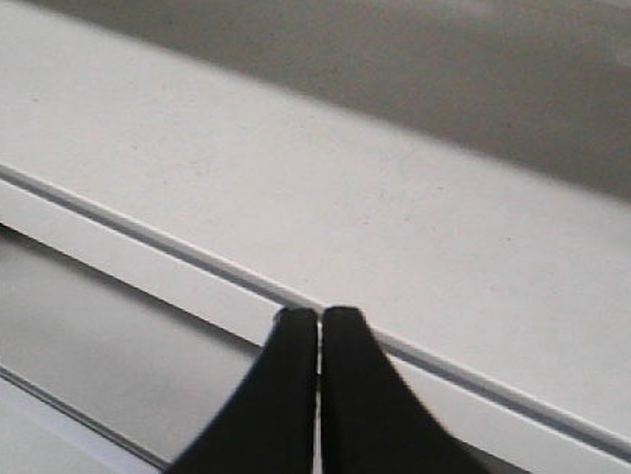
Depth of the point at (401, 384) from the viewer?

That's 9.4 cm.

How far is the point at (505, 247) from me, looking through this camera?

37.5 cm, roughly.

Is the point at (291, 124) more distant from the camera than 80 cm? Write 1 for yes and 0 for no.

0

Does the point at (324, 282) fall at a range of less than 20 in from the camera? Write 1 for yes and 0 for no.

1

